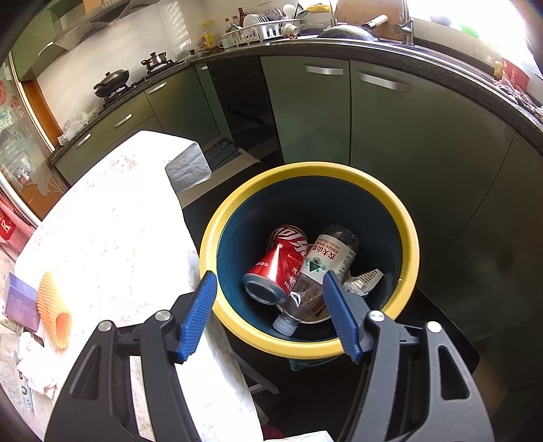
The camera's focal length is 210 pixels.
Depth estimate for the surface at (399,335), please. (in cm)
Approximately 6.0 cm

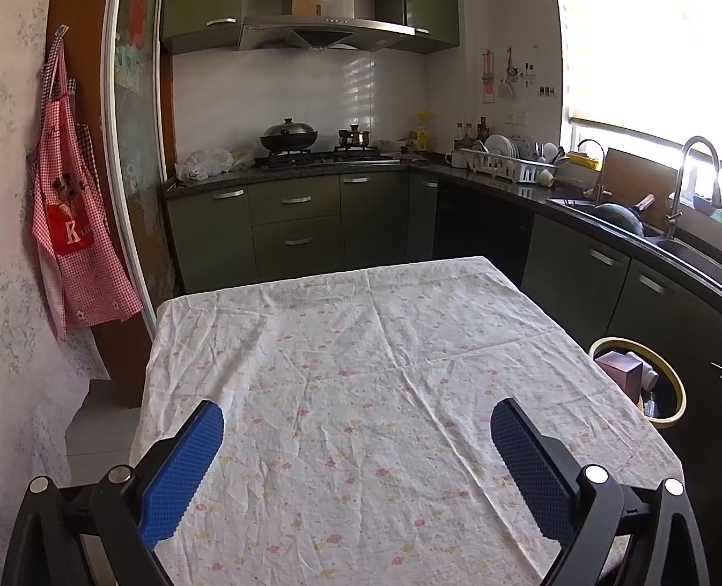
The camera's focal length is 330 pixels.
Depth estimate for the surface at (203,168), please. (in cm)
Approximately 154.6 cm

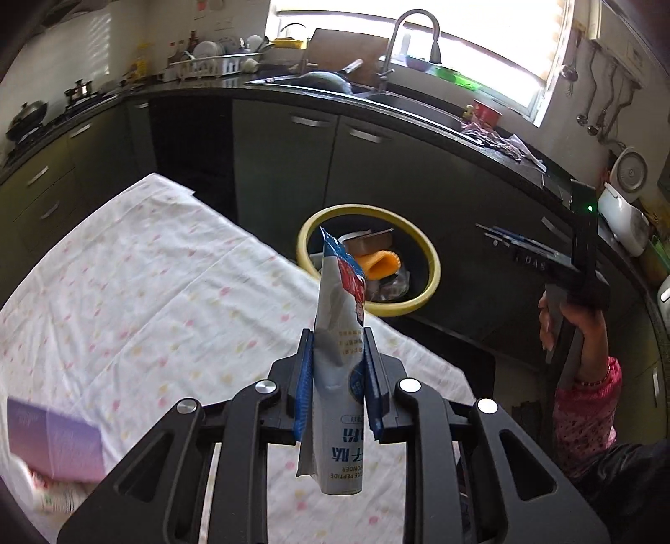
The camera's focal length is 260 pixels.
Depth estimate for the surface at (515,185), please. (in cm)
Approximately 52.9 cm

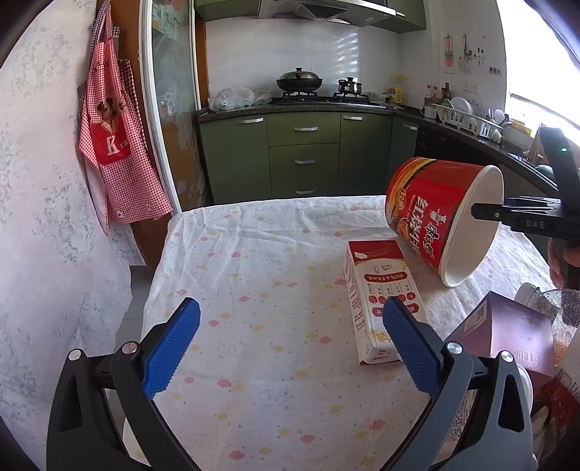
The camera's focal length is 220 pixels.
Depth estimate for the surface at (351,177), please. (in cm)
Approximately 152.4 cm

